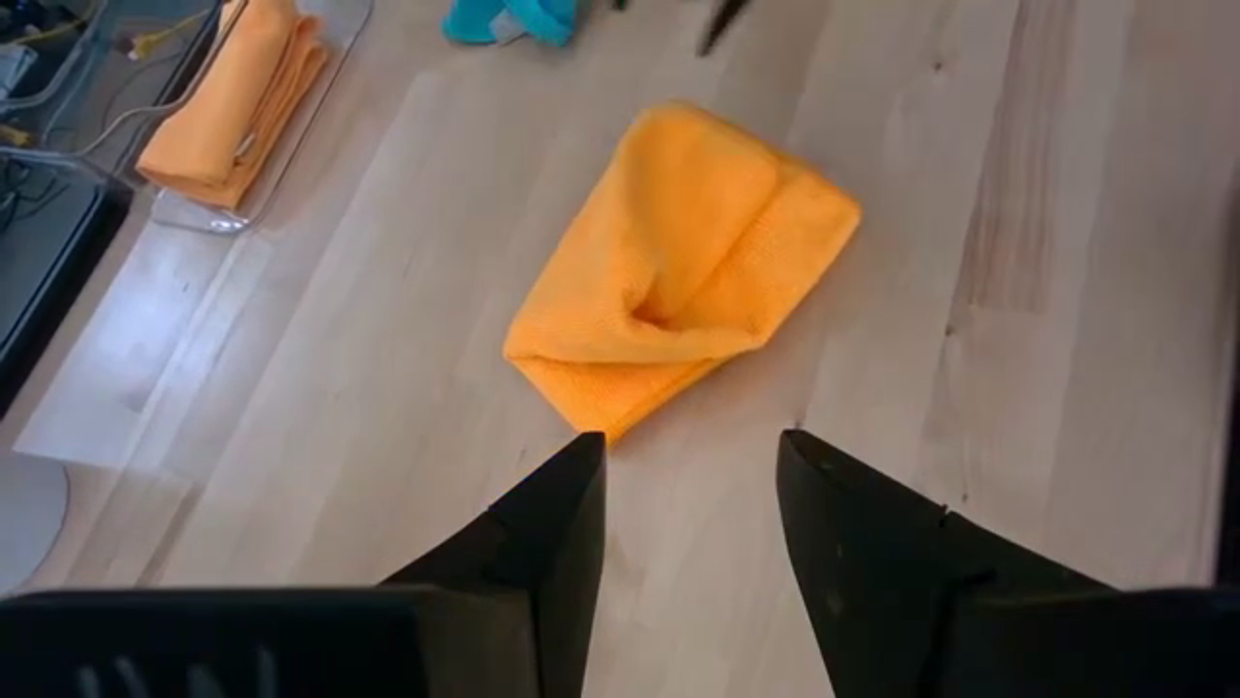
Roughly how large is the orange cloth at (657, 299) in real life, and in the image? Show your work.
Physical size ~ 16.0 cm
Endpoints: (572, 422), (765, 146)
Size in the image = sqrt((765 - 572)**2 + (422 - 146)**2) = 337 px
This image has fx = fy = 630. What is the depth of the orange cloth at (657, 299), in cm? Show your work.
Distance from the camera = focal length * physical size / size in the image = 630 * 16.0 / 337 = 29.9 cm
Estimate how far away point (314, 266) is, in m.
0.421
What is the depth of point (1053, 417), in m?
0.245
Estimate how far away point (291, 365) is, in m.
0.395
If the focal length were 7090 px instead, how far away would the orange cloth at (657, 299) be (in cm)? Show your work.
Distance from the camera = focal length * physical size / size in the image = 7090 * 16.0 / 337 = 336.6 cm
